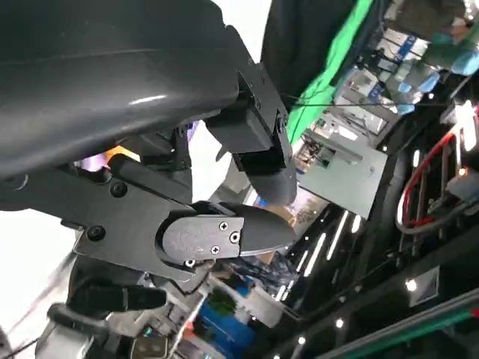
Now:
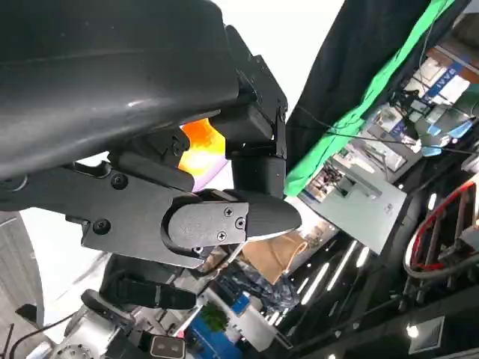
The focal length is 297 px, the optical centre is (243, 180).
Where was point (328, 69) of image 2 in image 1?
[286, 38]
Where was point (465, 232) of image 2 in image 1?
[450, 183]
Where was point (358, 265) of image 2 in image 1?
[354, 230]
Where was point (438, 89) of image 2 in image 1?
[409, 46]
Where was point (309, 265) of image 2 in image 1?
[307, 238]
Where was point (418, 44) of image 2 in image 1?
[375, 0]
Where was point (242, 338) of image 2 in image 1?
[253, 318]
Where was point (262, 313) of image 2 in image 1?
[266, 292]
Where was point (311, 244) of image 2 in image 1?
[306, 218]
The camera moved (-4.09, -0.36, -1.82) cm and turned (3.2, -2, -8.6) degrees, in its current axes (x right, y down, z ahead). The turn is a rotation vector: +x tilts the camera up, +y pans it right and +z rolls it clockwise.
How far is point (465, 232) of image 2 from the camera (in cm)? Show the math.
Same point in image 1: (450, 183)
Lens distortion: small
Without the rotation = (450, 183) rotated by (-3.2, 2, 8.6) degrees = (463, 233)
Parallax in x = 463 - 465 = -2 px, too small to triangulate
Depth ≈ 284.7 cm
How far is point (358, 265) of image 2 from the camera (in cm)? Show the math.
Same point in image 1: (354, 230)
Lens distortion: small
Without the rotation = (354, 230) rotated by (-3.2, 2, 8.6) degrees = (357, 265)
Parallax in x = 357 - 358 = -1 px, too small to triangulate
Depth ≈ 472.3 cm
